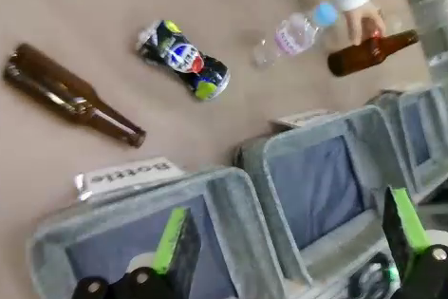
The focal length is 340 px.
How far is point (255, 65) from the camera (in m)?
0.58
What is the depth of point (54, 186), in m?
0.35
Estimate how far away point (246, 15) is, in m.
0.58
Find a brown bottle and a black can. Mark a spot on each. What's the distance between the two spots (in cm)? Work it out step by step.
Brown bottle: at (34, 73), depth ≈ 31.6 cm
Black can: at (163, 46), depth ≈ 42.7 cm
Gap across the image ≈ 13.0 cm
Depth gap = 42.7 - 31.6 = 11.1 cm
Distance = sqrt(gap across the image^2 + depth gap^2) = sqrt(13.0^2 + 11.1^2) = 17.1 cm
